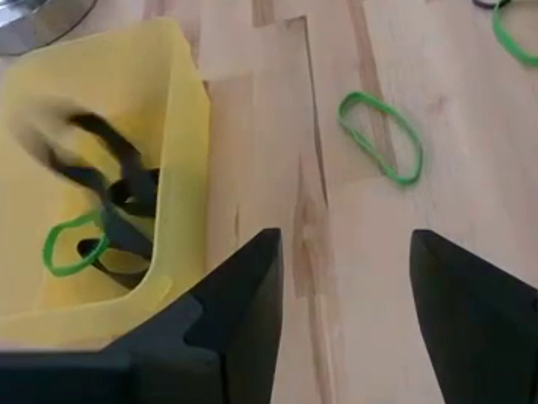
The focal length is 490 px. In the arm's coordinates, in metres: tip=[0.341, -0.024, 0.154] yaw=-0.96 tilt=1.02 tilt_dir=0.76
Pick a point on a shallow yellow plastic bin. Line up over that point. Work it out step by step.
Shallow yellow plastic bin: at (123, 74)
Going straight down, the gripper lands at: (400, 398)
Gap right in the picture ≈ -0.166 m
Gap up in the picture ≈ 0.206 m
Picture right, in the arm's axes = (cos(yaw), sin(yaw)) = (cos(-0.96), sin(-0.96)) = (0.574, -0.819)
Picture up, in the arm's axes = (-sin(yaw), cos(yaw)) = (0.819, 0.574)
Move = gap right × picture right + gap up × picture up = -0.166 × (0.574, -0.819) + 0.206 × (0.819, 0.574) = (0.073, 0.254) m
New position = tip + move = (0.341, -0.024) + (0.073, 0.254) = (0.414, 0.230) m
Distance to move = √(0.073² + 0.254²) = 0.264 m
Lined up before moving (within 0.02 m)? 0.264 ≥ 0.02, so no
